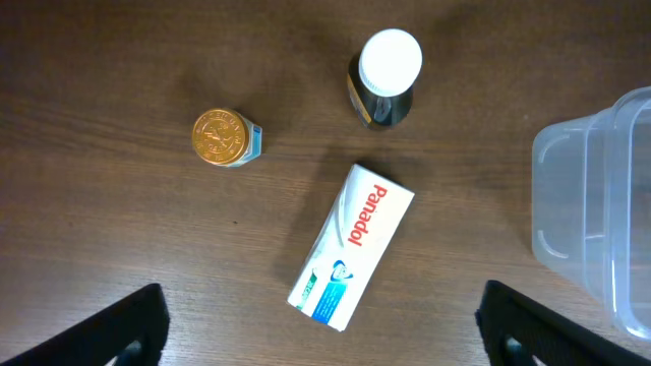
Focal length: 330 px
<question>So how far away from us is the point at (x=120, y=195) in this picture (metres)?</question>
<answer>Roughly 0.289 metres.</answer>
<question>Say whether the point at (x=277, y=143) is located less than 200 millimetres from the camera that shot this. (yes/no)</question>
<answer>No.</answer>
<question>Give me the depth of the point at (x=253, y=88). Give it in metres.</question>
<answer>Roughly 0.277 metres.</answer>
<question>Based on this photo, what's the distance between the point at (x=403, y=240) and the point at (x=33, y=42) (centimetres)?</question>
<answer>Roughly 36.4 centimetres.</answer>
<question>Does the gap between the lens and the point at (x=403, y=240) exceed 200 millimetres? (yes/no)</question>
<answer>Yes.</answer>
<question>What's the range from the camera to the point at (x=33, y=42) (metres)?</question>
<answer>Roughly 0.286 metres.</answer>
